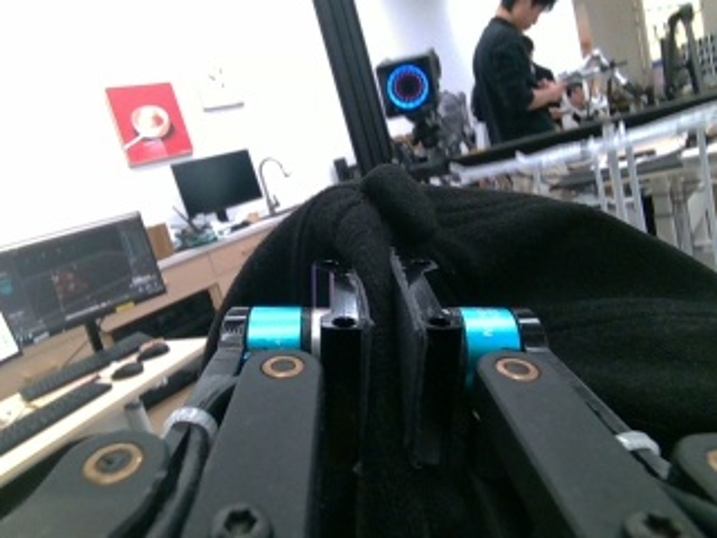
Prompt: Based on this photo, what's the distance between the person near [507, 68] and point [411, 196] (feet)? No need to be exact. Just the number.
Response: 8

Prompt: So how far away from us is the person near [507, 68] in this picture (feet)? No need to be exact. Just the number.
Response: 7

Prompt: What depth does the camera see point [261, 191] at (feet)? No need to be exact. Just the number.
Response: 11

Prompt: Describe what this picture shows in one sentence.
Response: A black gripper with turquoise parts is up against a piece of black fabric in a room with desks, monitors and people in the background.

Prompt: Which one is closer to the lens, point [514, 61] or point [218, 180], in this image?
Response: point [514, 61]

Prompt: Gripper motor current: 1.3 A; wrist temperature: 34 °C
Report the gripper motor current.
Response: The gripper motor current is 1.3 A.

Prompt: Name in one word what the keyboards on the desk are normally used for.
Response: Typing

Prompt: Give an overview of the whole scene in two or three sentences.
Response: Two dark gripper jaws are in the foreground with black cloth around them. On the left are a desk with a monitor and keyboards, a counter with another monitor and a faucet, and a red picture on a white wall. On the right, people in dark clothes are standing behind a work area with equipment, near a device with a glowing blue ring.

